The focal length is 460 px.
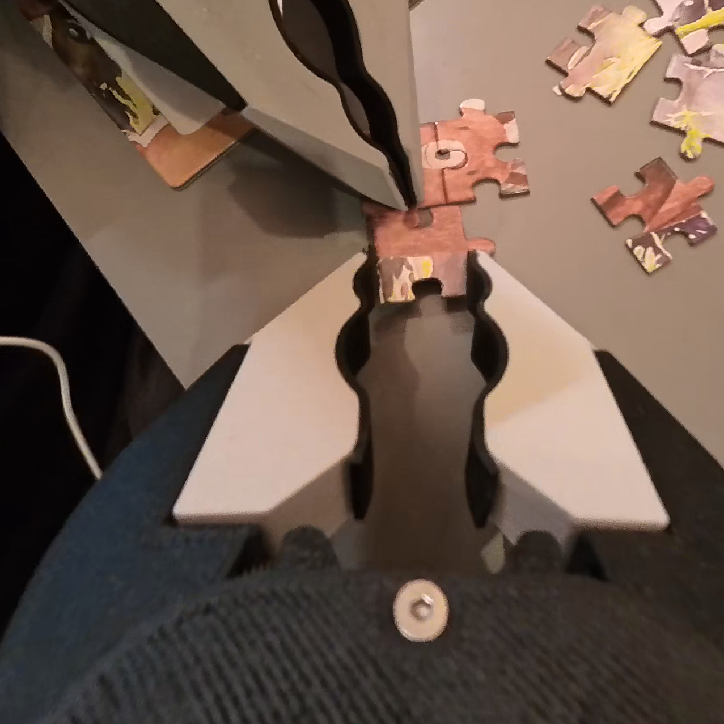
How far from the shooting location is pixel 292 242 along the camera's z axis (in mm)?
169

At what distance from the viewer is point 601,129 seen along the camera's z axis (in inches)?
5.98

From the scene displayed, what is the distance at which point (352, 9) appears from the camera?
11.2 cm

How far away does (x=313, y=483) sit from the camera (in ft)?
0.236

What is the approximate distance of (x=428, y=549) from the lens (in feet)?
0.510

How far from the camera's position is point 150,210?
0.589 ft

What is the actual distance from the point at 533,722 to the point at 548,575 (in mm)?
13

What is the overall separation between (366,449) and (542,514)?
28 mm

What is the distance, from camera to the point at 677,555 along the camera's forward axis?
0.058 metres

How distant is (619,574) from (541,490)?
14 millimetres

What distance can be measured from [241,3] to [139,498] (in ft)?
0.360

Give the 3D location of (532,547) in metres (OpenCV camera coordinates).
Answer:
(0.022, 0.023, 0.061)

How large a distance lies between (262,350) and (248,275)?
84 mm

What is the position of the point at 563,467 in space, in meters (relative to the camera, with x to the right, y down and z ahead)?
(0.031, 0.016, 0.069)

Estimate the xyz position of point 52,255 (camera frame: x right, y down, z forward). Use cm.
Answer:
(-12.7, -4.7, 20.5)

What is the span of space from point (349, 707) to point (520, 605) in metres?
0.020

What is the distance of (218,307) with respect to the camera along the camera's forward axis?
17.3 centimetres

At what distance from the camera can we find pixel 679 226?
0.472 feet
